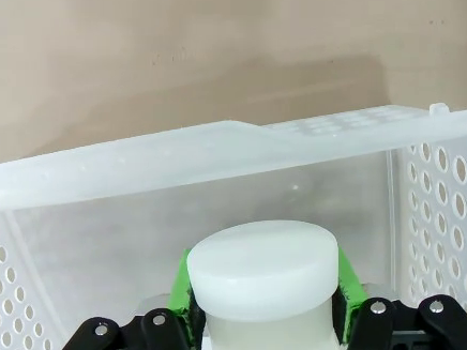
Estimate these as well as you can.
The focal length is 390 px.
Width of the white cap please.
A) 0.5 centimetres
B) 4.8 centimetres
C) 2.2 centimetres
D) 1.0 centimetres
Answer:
B)
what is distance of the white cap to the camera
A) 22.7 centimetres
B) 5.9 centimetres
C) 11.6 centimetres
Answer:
C)
